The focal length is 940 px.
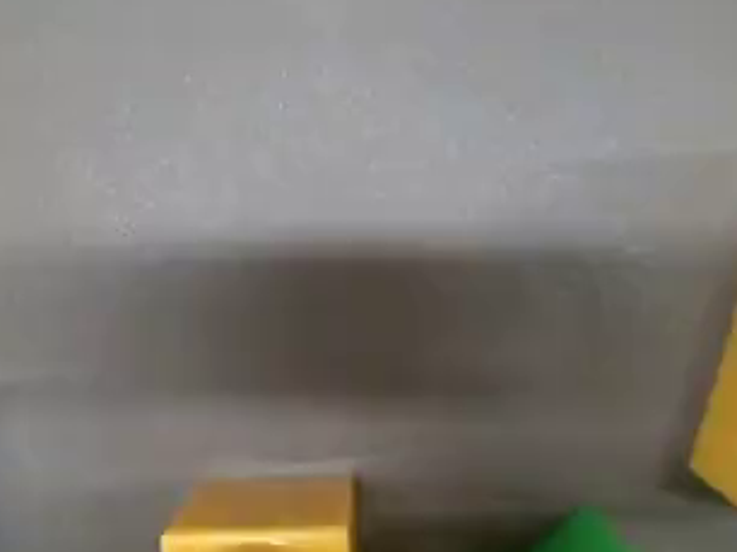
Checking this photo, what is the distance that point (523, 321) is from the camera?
18.0 cm

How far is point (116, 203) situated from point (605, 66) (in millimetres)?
94

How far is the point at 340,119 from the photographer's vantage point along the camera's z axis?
0.180 meters

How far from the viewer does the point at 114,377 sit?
0.592 feet

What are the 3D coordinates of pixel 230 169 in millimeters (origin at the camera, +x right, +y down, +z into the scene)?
(-27, -20, 180)

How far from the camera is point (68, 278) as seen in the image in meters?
0.180

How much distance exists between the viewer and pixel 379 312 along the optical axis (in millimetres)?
180

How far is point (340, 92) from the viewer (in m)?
0.180

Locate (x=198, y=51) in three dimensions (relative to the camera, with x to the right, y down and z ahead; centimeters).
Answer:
(-3.2, -4.2, 18.0)

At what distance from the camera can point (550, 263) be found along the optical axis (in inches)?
7.09

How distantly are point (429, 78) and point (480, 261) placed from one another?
0.115 ft

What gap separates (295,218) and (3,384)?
67 millimetres

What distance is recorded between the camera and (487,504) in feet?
0.593

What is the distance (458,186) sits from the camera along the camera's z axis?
0.590ft

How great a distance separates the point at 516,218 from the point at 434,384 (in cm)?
3.5

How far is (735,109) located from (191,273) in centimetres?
10.4

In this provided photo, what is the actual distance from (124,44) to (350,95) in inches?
1.73

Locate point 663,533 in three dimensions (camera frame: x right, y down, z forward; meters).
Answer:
(0.057, 0.050, 0.181)
